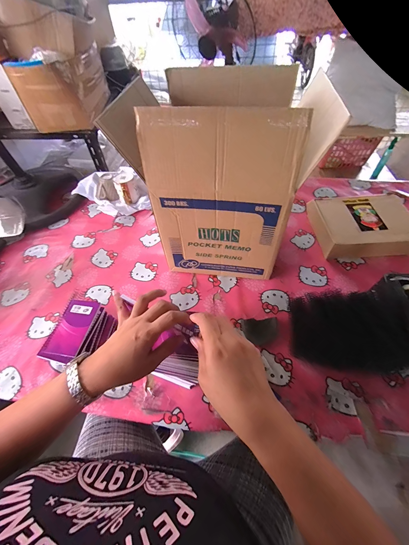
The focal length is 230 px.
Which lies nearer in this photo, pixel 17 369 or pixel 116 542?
pixel 116 542

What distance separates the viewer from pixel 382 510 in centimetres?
89.2

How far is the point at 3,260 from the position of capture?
2.555 ft

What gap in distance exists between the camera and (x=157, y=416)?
0.499 m

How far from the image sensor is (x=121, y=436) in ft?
1.695

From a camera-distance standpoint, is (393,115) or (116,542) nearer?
(116,542)

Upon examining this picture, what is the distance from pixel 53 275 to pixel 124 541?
0.703 meters

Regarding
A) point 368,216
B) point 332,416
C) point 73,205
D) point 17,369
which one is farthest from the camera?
point 73,205

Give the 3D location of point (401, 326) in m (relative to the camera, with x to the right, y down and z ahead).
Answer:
(0.452, 0.124, 0.532)

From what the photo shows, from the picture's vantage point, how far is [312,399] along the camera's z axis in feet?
1.648

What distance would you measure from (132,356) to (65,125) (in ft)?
3.483

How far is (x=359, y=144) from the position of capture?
1.382 metres

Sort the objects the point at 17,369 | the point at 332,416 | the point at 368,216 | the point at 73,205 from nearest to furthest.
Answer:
the point at 332,416, the point at 17,369, the point at 368,216, the point at 73,205

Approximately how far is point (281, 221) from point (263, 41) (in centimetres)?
136.7

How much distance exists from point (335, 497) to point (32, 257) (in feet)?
3.041

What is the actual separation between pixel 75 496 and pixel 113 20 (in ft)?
6.286

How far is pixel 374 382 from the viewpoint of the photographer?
51.3 centimetres

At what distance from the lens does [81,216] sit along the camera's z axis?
0.887 meters

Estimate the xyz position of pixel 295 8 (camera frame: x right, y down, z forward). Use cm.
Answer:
(44.2, -129.1, 112.9)

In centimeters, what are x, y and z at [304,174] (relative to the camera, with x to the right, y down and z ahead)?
(18.3, -17.9, 42.1)

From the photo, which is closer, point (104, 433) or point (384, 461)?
point (104, 433)

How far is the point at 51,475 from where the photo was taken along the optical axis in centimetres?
25.2

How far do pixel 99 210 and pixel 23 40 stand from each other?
595 mm
